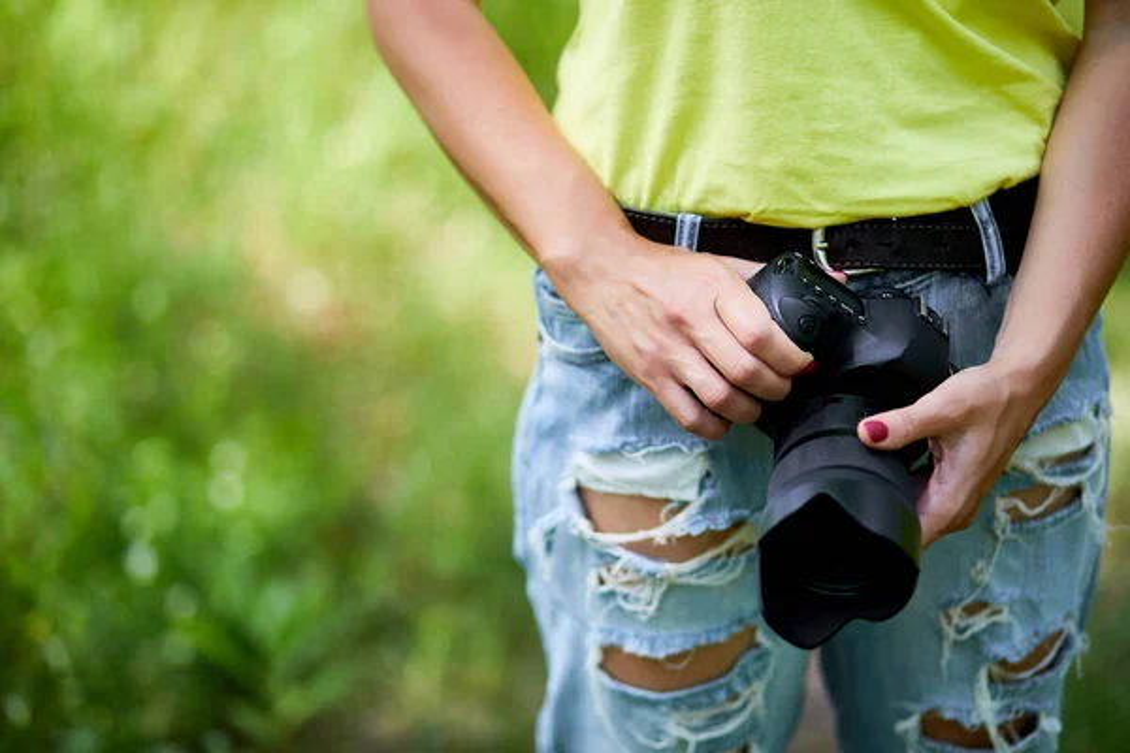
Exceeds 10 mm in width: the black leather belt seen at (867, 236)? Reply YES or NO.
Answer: YES.
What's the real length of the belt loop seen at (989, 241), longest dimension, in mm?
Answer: Roughly 51 mm.
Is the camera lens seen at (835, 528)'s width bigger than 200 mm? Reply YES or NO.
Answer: NO.
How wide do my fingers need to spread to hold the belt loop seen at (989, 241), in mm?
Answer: Roughly 12 mm.
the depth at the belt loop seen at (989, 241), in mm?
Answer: Roughly 1097 mm.
